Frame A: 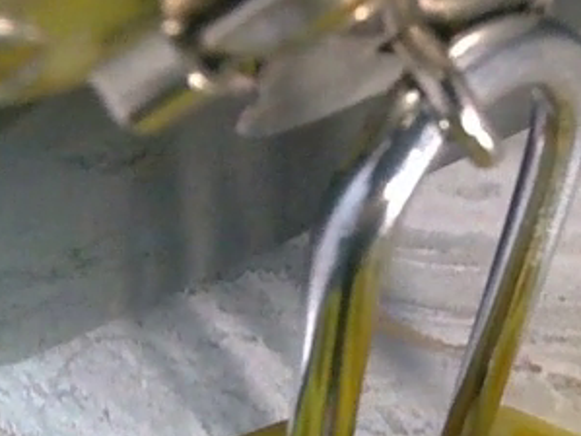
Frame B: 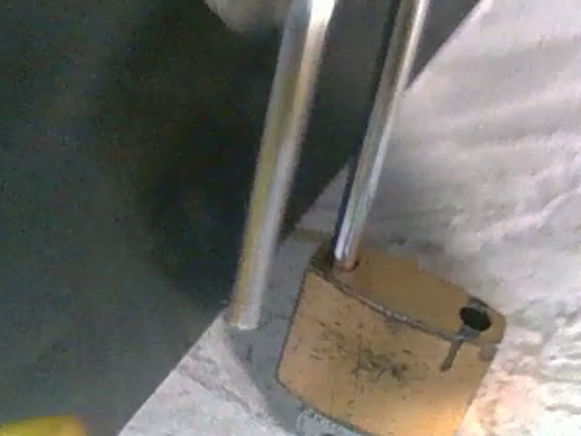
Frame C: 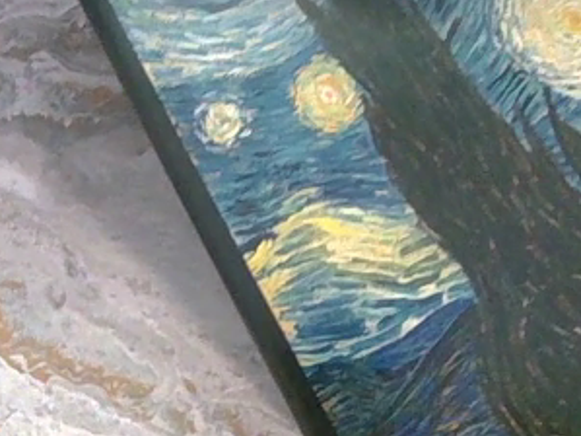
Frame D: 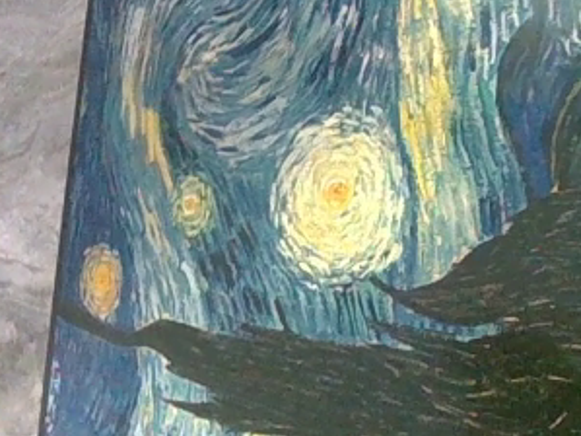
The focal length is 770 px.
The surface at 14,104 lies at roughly 39cm from the camera.
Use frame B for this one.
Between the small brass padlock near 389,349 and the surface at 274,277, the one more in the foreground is the small brass padlock near 389,349.
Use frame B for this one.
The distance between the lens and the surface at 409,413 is 12cm.
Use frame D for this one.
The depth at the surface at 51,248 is 36cm.
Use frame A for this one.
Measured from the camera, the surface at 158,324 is 14cm away.
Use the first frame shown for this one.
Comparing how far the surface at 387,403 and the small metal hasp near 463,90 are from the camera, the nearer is the small metal hasp near 463,90.
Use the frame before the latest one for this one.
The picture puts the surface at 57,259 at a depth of 23cm.
